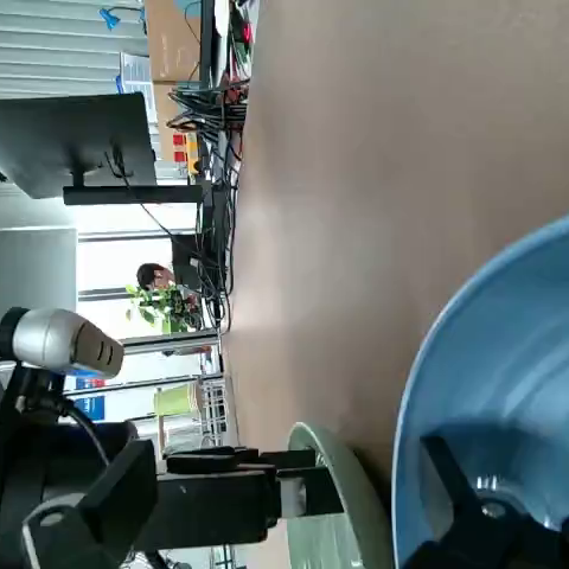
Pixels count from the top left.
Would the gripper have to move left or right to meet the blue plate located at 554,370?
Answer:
right
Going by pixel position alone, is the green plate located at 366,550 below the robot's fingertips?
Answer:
yes
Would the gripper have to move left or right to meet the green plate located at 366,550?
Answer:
right
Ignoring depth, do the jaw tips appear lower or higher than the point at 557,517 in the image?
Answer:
higher
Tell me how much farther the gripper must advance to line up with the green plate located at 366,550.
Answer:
about 1.6 cm
